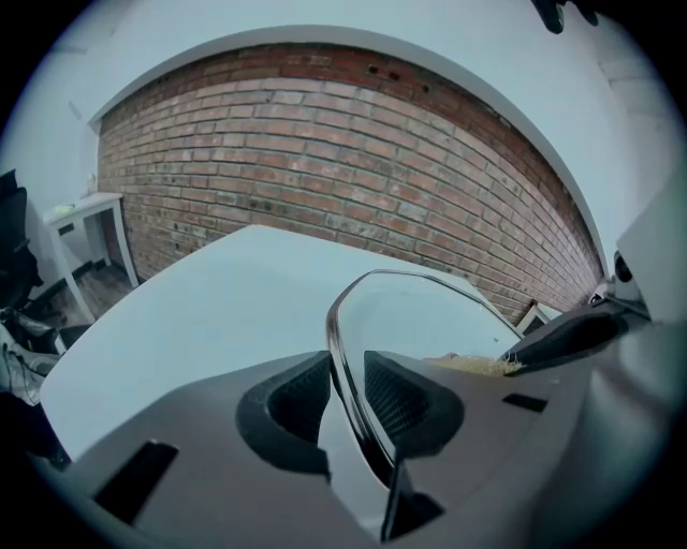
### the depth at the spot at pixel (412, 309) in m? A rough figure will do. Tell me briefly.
Roughly 0.29 metres from the viewpoint.

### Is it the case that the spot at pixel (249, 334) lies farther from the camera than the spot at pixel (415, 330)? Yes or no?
no

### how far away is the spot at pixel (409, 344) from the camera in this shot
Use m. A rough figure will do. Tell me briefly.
I'd say 0.21 metres.

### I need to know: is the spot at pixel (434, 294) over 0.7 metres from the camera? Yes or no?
no

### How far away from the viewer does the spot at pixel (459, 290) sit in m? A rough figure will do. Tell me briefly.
Somewhere near 0.44 metres.

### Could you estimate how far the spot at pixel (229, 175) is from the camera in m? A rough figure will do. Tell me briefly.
The camera is 0.50 metres from the spot at pixel (229, 175).

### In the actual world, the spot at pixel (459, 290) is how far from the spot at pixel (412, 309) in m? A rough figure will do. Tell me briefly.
About 0.28 metres apart.

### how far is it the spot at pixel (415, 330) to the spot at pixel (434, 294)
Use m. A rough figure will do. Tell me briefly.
About 0.17 metres apart.

